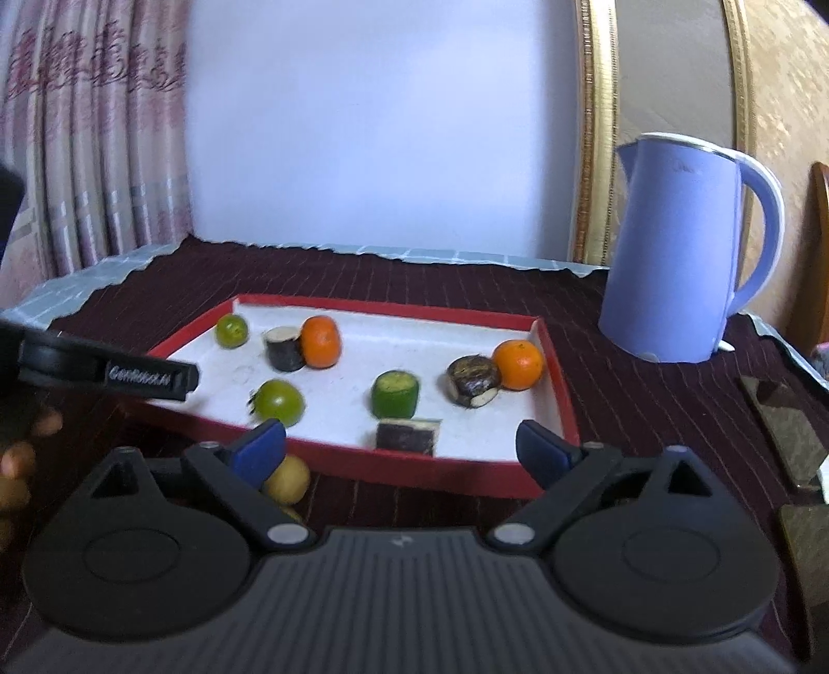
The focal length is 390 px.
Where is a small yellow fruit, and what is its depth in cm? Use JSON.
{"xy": [286, 485], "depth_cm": 18.5}
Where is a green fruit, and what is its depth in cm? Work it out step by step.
Location: (277, 398)
Opposite edges: (259, 387), (297, 422)
Size in the image = √((297 − 259)² + (422 − 387)²) = 52 px
True size ≈ 3.4 cm
Distance = focal length × true size / size in the image = 390 × 3.4 / 52 = 25.5 cm
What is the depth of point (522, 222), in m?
0.850
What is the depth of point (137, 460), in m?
0.069
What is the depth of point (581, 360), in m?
0.332
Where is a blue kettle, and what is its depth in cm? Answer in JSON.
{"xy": [672, 296], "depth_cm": 30.6}
